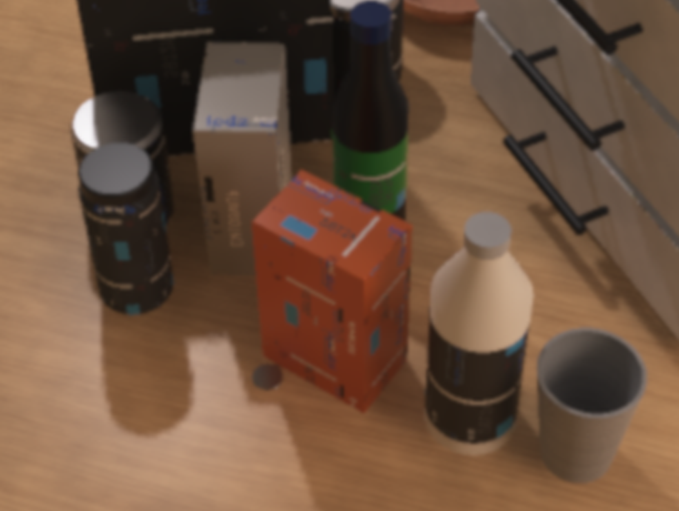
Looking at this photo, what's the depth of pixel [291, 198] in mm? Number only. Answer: 1039
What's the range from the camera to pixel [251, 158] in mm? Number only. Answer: 1094
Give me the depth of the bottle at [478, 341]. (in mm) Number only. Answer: 983
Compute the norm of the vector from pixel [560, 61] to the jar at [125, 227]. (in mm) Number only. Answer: 365
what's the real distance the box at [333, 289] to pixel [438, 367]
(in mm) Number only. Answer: 91
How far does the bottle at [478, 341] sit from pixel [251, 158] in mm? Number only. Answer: 232
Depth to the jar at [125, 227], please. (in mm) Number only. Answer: 1089
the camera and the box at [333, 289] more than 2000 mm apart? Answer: no
